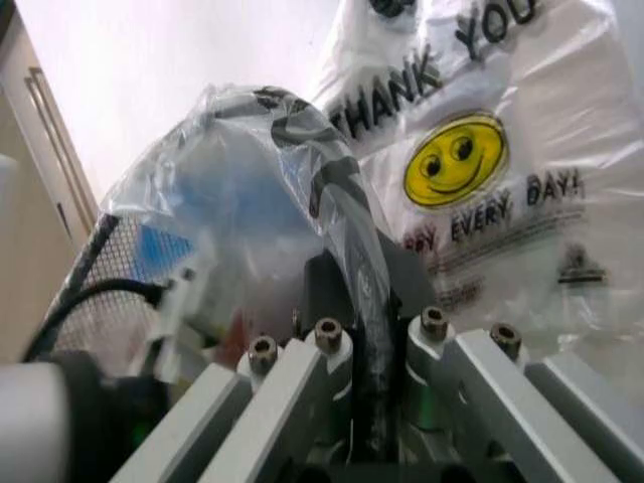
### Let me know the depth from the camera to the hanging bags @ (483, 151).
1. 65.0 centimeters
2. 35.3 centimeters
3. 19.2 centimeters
2

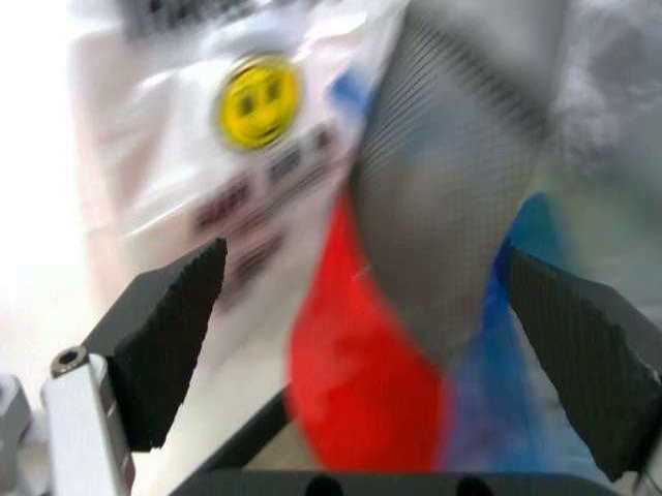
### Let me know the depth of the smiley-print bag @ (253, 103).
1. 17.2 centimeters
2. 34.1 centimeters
2

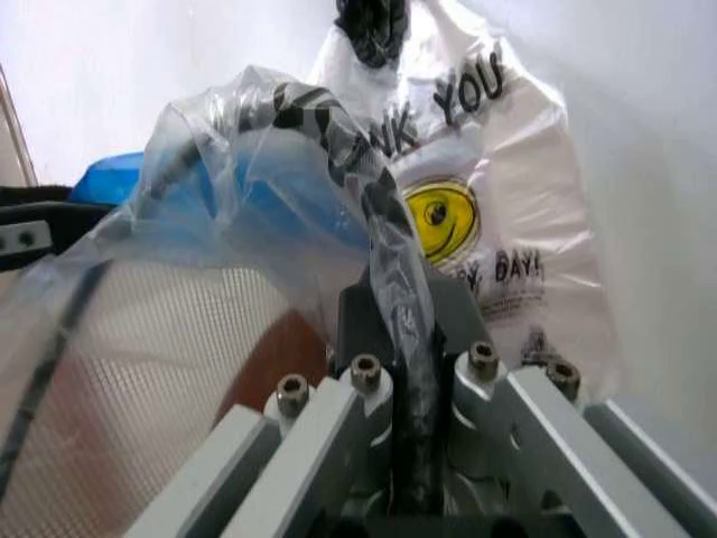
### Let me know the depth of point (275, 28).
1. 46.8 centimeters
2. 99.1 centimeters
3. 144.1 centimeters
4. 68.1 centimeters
1

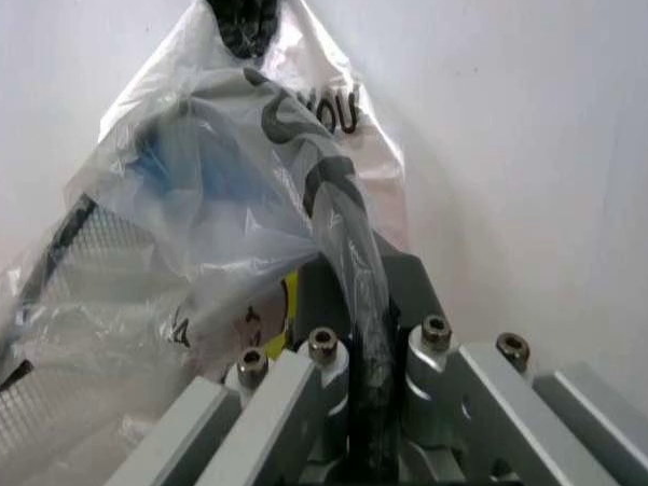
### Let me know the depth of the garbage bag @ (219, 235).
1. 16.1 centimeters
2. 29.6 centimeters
1

